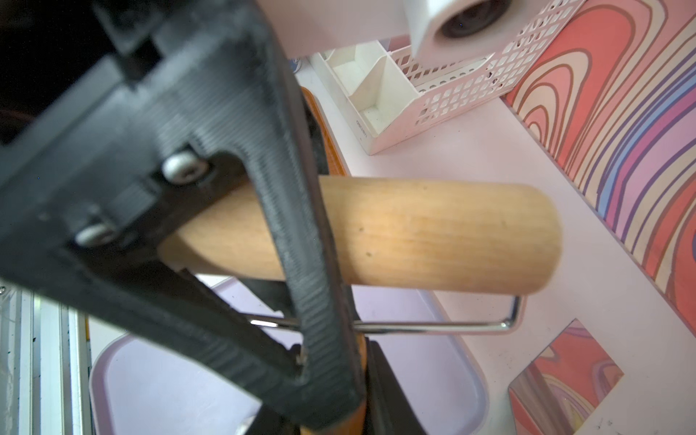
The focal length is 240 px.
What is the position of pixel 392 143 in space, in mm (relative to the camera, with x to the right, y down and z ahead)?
(91, -114, 402)

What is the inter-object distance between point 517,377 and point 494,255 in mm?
352

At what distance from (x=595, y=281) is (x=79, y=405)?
0.666 m

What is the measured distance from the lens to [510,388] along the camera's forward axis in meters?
0.295

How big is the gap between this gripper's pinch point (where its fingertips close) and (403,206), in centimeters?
6.5

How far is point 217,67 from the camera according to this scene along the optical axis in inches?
1.72

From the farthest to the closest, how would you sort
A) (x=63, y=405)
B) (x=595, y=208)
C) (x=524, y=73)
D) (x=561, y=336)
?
(x=524, y=73), (x=595, y=208), (x=561, y=336), (x=63, y=405)

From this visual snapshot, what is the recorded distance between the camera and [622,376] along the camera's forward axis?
0.312 m

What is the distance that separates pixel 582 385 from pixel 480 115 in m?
0.401

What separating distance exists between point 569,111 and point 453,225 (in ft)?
1.703

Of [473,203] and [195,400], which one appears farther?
[195,400]

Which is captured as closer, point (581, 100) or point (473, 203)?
point (473, 203)

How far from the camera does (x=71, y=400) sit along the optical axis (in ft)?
0.848

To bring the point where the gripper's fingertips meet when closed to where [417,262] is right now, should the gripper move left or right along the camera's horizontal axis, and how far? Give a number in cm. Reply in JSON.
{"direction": "right", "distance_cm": 1.9}

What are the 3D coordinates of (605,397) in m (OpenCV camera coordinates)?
(0.332, 0.208, 0.301)

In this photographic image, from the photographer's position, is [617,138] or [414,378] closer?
[414,378]

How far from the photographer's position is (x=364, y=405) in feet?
0.227

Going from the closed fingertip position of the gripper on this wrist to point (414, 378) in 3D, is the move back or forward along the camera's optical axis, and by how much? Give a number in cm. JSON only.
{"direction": "forward", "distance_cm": 19.5}

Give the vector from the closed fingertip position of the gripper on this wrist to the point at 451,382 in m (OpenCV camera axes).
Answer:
(0.137, 0.134, 0.197)

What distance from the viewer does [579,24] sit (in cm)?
36.2

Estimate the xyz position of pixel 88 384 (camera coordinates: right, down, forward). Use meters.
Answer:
(-0.271, 0.171, 0.266)

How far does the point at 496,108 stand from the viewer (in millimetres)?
461

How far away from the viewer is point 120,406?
260mm

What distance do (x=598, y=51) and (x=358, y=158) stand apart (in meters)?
0.371

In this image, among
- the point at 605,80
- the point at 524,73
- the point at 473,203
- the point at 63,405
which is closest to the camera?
the point at 473,203

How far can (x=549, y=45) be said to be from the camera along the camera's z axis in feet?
1.313

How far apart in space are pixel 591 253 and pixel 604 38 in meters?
0.287
